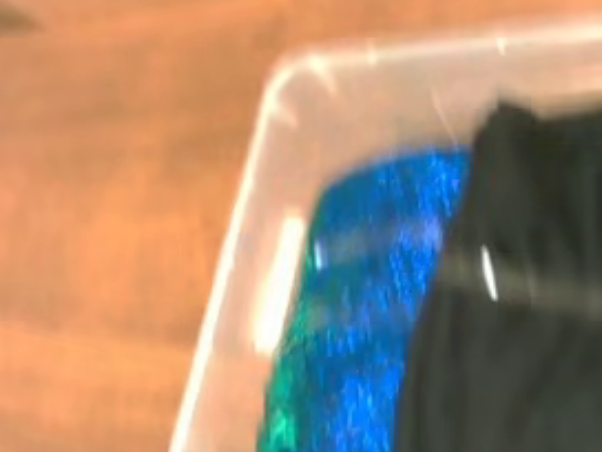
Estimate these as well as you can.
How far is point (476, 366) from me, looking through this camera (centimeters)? about 30.2 centimeters
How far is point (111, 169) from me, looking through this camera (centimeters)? about 76.0 centimeters
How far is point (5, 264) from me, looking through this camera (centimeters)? about 79.7 centimeters
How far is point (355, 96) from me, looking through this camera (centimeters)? about 47.9 centimeters
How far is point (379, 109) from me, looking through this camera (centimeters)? about 48.3 centimeters
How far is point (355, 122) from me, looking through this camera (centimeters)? about 50.0 centimeters
